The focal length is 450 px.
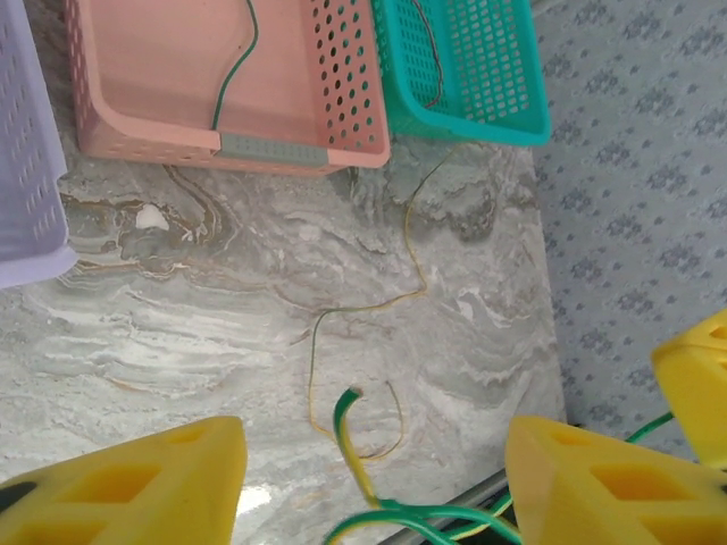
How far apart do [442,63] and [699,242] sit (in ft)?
1.411

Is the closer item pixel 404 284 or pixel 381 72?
pixel 381 72

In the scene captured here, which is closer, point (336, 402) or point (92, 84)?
point (92, 84)

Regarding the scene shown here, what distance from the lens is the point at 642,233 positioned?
2.171ft

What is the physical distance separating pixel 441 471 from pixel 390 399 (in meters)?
0.111

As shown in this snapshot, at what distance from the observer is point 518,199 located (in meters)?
0.660

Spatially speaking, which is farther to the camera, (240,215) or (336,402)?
(336,402)

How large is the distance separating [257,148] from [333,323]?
180 millimetres

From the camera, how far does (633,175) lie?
668 mm

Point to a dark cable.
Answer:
[436,60]

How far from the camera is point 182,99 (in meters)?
0.327

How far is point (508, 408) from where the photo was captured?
573 millimetres

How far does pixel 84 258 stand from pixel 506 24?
1.676 ft

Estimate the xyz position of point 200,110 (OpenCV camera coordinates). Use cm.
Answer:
(-12.8, -12.3, 33.6)

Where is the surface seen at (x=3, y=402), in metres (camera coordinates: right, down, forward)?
(-0.200, 0.071, 0.241)

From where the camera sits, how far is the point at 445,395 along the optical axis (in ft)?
1.617

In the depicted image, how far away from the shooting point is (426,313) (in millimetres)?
489

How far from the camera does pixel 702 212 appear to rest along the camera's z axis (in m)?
0.606
